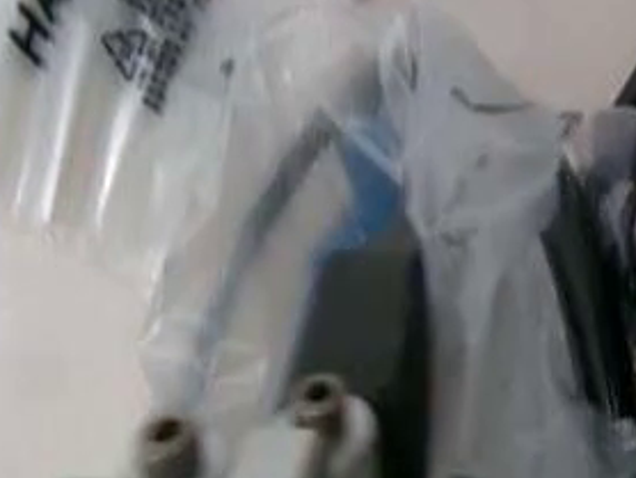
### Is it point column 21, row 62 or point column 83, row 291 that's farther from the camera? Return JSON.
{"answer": "point column 83, row 291"}

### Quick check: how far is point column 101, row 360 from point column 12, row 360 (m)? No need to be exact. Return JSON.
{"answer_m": 0.05}

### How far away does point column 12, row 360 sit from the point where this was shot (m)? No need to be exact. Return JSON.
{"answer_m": 0.47}

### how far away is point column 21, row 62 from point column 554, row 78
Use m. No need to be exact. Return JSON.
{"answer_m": 0.27}

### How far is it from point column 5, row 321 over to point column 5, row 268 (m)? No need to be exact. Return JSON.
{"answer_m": 0.03}

